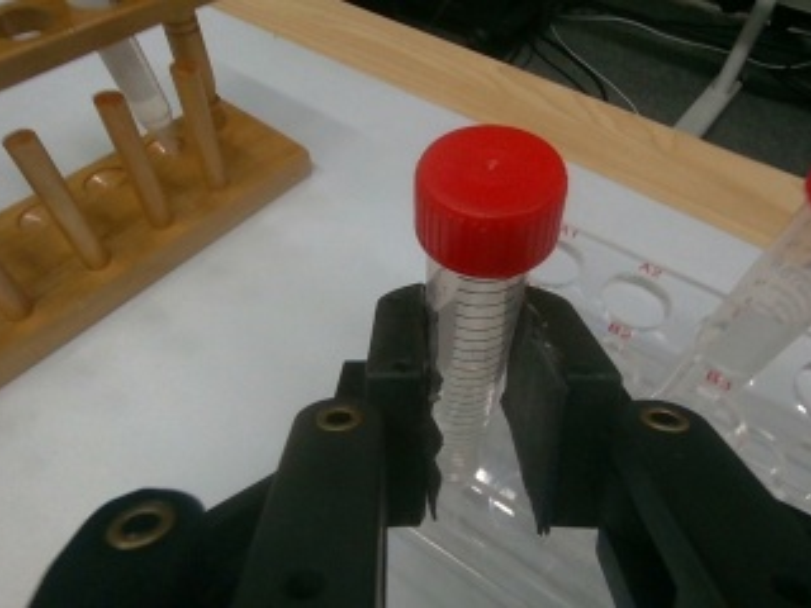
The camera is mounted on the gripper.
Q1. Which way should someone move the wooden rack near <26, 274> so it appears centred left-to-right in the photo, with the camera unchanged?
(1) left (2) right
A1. 2

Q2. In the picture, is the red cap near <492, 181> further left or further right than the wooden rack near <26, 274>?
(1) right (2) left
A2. 1

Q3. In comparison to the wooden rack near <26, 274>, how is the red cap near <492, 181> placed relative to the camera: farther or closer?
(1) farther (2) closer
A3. 2

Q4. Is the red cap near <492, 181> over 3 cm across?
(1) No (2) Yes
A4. 1

